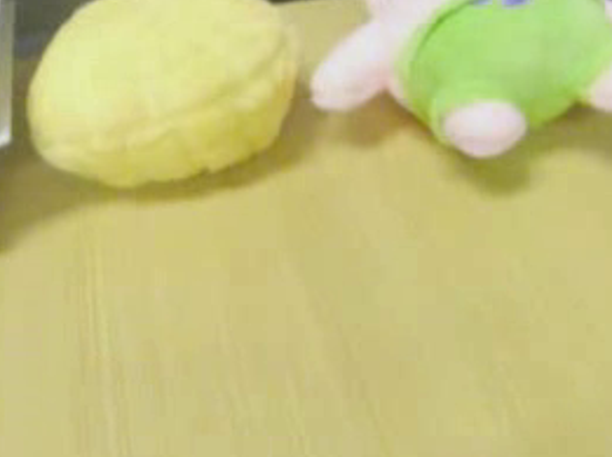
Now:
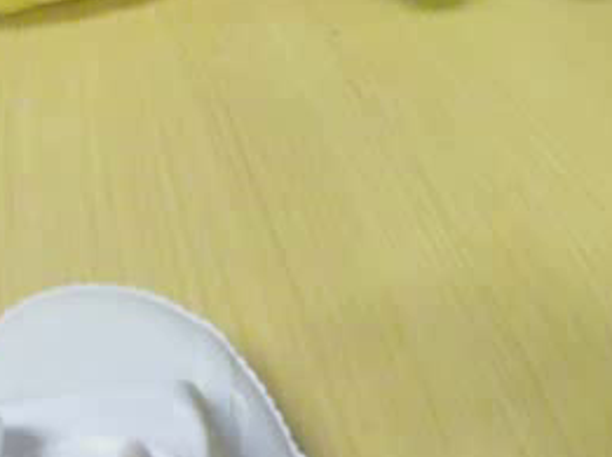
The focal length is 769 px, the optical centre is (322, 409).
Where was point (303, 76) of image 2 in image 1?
[393, 263]
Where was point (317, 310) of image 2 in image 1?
out of view
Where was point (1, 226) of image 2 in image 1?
[152, 399]
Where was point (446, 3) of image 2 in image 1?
[513, 182]
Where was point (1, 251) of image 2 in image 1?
[155, 423]
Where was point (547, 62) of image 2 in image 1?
[596, 240]
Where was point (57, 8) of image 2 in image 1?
[173, 182]
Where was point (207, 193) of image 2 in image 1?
[321, 377]
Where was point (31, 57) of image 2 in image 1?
[157, 234]
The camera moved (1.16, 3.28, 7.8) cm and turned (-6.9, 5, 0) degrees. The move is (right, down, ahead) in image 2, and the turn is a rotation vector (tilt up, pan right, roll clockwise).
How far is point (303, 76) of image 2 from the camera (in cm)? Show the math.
In image 1: (393, 263)
Lens distortion: too large to triangulate
Estimated depth ~ 31.2 cm
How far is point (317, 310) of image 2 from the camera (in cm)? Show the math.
In image 1: out of view, so can't triangulate
Estimated depth ~ 25.0 cm
